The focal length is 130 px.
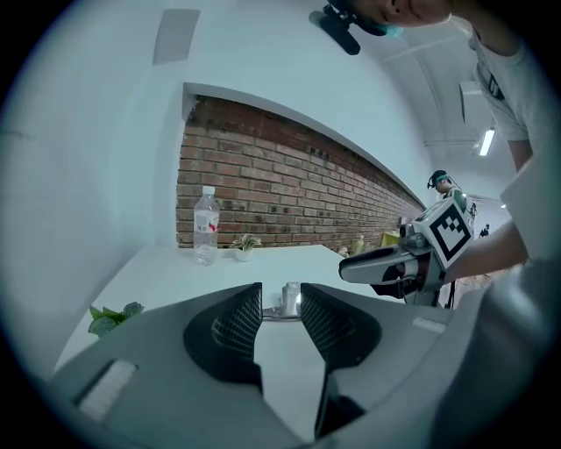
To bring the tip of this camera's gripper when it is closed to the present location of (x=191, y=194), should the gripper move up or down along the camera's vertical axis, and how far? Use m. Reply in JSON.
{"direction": "up", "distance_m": 0.185}

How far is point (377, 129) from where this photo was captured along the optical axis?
84.2cm

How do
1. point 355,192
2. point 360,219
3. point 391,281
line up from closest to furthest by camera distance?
point 391,281 → point 355,192 → point 360,219

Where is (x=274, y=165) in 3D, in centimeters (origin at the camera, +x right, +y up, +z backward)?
(-4.0, 31.2, -69.0)

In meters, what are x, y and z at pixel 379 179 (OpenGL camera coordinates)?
(1.021, 0.455, -1.181)

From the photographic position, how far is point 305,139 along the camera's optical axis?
0.732 metres

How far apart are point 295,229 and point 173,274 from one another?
0.683 meters

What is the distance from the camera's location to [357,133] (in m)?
0.735

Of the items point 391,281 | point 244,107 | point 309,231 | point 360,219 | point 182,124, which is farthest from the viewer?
point 360,219

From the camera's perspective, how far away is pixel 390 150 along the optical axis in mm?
989

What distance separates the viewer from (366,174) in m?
1.066

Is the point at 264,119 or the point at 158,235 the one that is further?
the point at 264,119

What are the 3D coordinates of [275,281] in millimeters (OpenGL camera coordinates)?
(-17, -158, -340)

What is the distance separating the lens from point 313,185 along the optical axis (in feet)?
2.714

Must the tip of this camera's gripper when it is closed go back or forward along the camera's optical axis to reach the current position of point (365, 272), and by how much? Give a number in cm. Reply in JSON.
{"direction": "forward", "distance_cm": 4.9}

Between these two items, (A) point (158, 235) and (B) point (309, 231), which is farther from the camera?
(B) point (309, 231)

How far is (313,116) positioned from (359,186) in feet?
2.429

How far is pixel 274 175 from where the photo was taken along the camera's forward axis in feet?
2.306

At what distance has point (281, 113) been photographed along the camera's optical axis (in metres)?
0.560

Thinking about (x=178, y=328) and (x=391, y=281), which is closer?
(x=178, y=328)

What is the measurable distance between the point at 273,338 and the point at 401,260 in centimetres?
22.7

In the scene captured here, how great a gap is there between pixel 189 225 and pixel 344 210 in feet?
3.476

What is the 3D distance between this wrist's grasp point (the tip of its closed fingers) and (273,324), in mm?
165

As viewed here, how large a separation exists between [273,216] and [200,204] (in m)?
0.470

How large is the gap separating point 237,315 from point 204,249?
32.1cm

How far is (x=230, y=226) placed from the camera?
0.658 m

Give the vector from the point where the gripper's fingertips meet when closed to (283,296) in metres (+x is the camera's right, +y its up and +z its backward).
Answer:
(-0.005, -0.100, -0.142)
